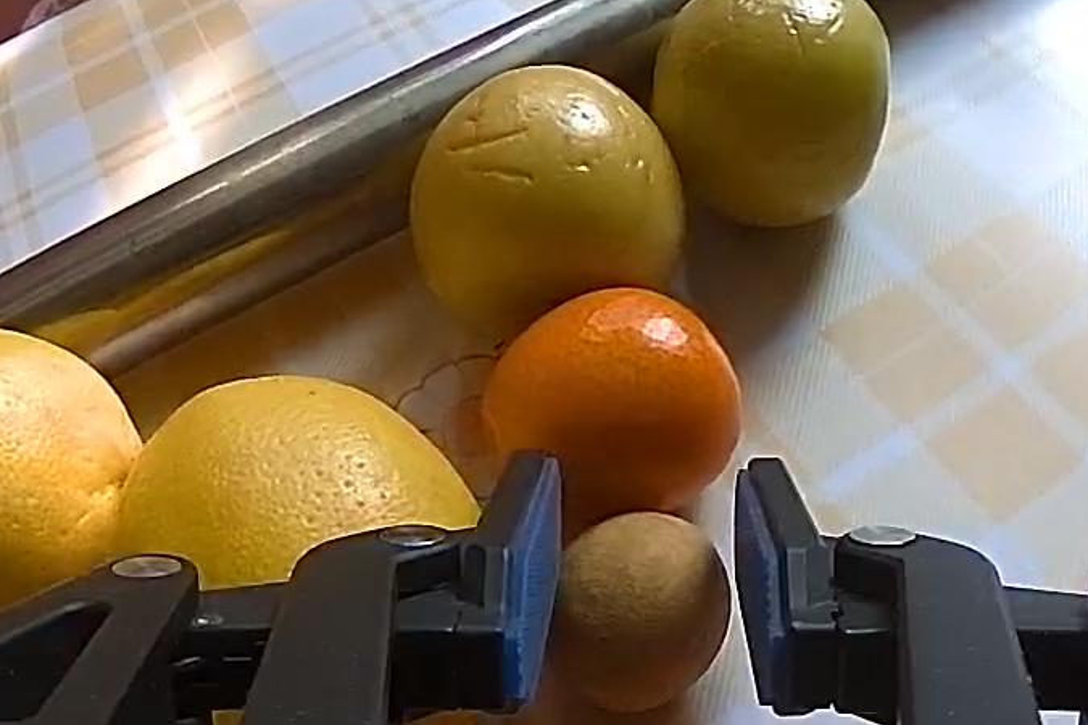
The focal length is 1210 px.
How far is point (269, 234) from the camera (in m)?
0.212
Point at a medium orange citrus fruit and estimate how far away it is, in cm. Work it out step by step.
Position in the image: (618, 384)
Edges: (543, 317), (690, 496)
Span in the image = sqrt((690 - 543)^2 + (496 - 317)^2) = 232 px
Actual span ≈ 3.4 cm
Depth = focal length * actual span / span in the image = 1210 * 3.4 / 232 = 17.7 cm
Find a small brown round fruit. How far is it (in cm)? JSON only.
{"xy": [643, 587], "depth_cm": 15.6}
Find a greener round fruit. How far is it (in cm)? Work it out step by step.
Position in the image: (769, 100)
Edges: (653, 97), (888, 97)
Span in the image = 888 - 653 = 235 px
Actual span ≈ 4.1 cm
Depth = focal length * actual span / span in the image = 1210 * 4.1 / 235 = 21.1 cm
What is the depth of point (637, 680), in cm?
15.5
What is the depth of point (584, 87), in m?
0.199
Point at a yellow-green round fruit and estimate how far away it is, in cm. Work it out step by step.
Position in the image: (545, 194)
Edges: (412, 235), (668, 151)
Span in the image = sqrt((668 - 412)^2 + (235 - 151)^2) = 269 px
Actual span ≈ 4.3 cm
Depth = focal length * actual span / span in the image = 1210 * 4.3 / 269 = 19.3 cm
